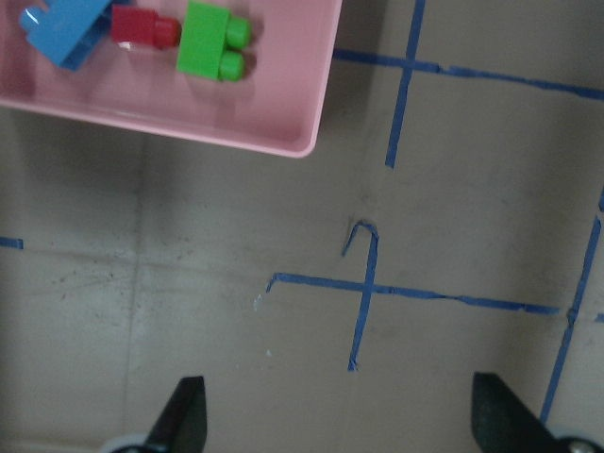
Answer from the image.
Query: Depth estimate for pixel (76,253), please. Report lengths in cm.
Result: About 46.9 centimeters from the camera.
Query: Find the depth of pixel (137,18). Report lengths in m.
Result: 0.391 meters, roughly.
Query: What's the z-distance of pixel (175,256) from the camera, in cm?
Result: Depth: 47.2 centimeters.
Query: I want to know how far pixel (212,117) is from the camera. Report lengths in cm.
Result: About 44.3 centimeters from the camera.
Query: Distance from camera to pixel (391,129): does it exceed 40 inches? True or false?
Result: false
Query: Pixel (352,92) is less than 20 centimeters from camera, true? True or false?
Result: false
